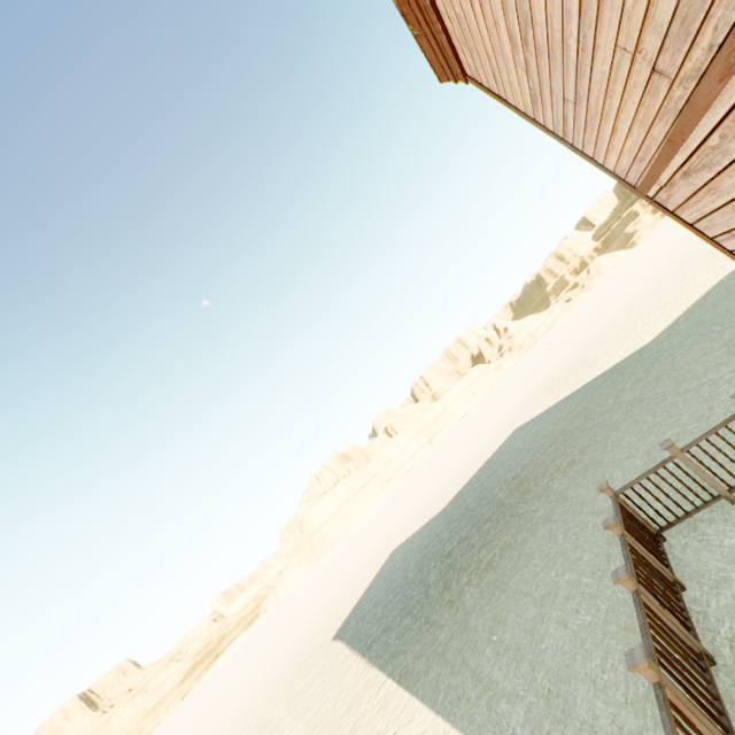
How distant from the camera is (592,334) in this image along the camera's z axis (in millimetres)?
28375

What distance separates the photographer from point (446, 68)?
5.40 metres

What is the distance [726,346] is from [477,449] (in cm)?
2038

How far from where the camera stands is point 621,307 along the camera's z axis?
90.2 ft

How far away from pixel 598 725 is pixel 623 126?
613cm

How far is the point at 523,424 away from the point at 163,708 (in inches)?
3492

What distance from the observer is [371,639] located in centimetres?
1189

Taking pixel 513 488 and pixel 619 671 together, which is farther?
pixel 513 488

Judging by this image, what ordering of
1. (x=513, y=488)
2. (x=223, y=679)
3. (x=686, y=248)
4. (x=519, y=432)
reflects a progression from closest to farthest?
1. (x=513, y=488)
2. (x=519, y=432)
3. (x=686, y=248)
4. (x=223, y=679)

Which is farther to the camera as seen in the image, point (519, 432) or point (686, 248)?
point (686, 248)

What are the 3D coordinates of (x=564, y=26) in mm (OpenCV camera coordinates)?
(1572, -2718, 2934)

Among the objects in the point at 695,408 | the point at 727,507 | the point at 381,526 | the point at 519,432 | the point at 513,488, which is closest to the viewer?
the point at 727,507

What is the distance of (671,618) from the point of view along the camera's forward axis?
358 centimetres

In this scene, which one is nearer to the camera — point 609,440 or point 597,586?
point 597,586

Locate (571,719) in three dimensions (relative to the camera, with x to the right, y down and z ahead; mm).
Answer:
(2297, 3966, 4141)

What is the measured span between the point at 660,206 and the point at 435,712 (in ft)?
27.5

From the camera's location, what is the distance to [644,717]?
3555 millimetres

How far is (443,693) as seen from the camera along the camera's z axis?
645 cm

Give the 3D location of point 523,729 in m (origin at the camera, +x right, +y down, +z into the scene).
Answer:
(1.92, 4.48, 4.54)

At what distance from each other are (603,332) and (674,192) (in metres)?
24.1

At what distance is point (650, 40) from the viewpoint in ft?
8.00

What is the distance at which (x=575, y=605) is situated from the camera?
5566mm

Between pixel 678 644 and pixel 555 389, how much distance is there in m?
20.3
